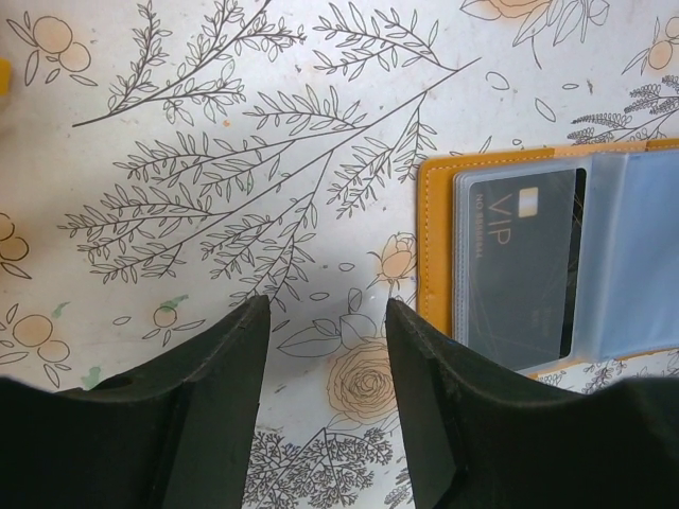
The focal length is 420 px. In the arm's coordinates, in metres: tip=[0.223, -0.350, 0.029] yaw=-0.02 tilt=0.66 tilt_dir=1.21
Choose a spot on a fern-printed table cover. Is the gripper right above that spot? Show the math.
Fern-printed table cover: pixel (206, 156)
Going straight down, the gripper lands at: (317, 295)
Offset right in the picture ≈ -0.038 m
Offset up in the picture ≈ 0.053 m
Picture right, in the arm's axes = (cos(yaw), sin(yaw)) = (cos(-0.02), sin(-0.02)) = (1.000, -0.020)
Picture up, in the arm's axes = (-sin(yaw), cos(yaw)) = (0.020, 1.000)
Move = offset right × picture right + offset up × picture up = -0.038 × (1.000, -0.020) + 0.053 × (0.020, 1.000) = (-0.037, 0.054) m
Target = tip + move = (0.223, -0.350) + (-0.037, 0.054) = (0.186, -0.296) m
Distance to move = √((-0.037)² + 0.054²) = 0.065 m
Lined up (within 0.02 m)? 0.065 ≥ 0.02, so no
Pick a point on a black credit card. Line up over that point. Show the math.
Black credit card: pixel (526, 216)
Going straight down, the gripper lands at: (317, 295)
Offset right in the picture ≈ 0.081 m
Offset up in the picture ≈ 0.031 m
Picture right, in the arm's axes = (cos(yaw), sin(yaw)) = (cos(-0.02), sin(-0.02)) = (1.000, -0.020)
Picture up, in the arm's axes = (-sin(yaw), cos(yaw)) = (0.020, 1.000)
Move = offset right × picture right + offset up × picture up = 0.081 × (1.000, -0.020) + 0.031 × (0.020, 1.000) = (0.082, 0.029) m
Target = tip + move = (0.223, -0.350) + (0.082, 0.029) = (0.305, -0.321) m
Distance to move = √(0.082² + 0.029²) = 0.087 m
Lined up to begin with (within 0.02 m)? 0.087 ≥ 0.02, so no
